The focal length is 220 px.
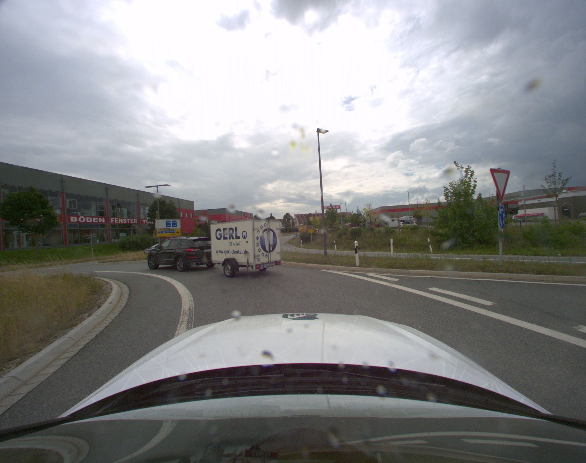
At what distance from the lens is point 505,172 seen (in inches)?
283

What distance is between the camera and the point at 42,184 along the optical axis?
3067 cm

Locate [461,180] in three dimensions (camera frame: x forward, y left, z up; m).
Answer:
(18.34, -13.80, 4.13)

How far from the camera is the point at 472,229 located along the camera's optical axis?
17698 millimetres

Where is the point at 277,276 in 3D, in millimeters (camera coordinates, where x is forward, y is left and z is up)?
(7830, 706, -1647)

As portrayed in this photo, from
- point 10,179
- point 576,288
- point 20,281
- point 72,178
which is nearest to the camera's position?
point 576,288

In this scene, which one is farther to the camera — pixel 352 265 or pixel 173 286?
pixel 352 265

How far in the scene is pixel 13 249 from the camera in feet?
90.3

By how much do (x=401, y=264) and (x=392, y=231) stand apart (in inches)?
700

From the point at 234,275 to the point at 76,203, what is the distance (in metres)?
48.6

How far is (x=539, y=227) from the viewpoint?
13.7 meters

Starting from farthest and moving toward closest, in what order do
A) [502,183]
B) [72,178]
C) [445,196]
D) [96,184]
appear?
[96,184] > [72,178] > [445,196] > [502,183]

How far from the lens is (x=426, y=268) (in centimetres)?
745

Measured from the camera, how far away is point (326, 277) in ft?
23.5

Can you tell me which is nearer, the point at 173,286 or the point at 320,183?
the point at 173,286

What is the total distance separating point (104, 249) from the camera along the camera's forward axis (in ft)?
109

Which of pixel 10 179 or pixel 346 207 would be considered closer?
pixel 10 179

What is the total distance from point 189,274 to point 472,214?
65.6 ft

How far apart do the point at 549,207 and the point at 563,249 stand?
3839 centimetres

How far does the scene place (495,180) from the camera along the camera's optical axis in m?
6.72

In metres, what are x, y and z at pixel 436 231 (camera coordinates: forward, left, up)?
(18.90, -12.04, -0.09)

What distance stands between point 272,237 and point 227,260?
2.08m

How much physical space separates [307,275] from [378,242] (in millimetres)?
16750
